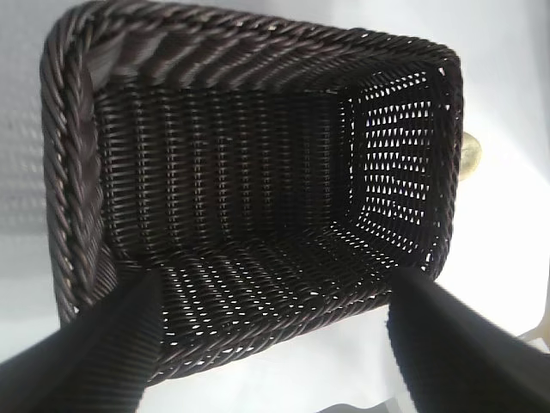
Q: Does the surface at (330, 165) appear deeper in the image than the surface at (531, 230)?
1: No
2: Yes
A: 1
Q: Does the surface at (380, 246) appear deeper in the image than the surface at (473, 290)?
1: No
2: Yes
A: 1
Q: Does the surface at (472, 214) appear deeper in the image than the surface at (18, 77)?
1: No
2: Yes
A: 2
Q: Report the depth value at the surface at (511, 229).
1: 107.7cm
2: 65.1cm
A: 2
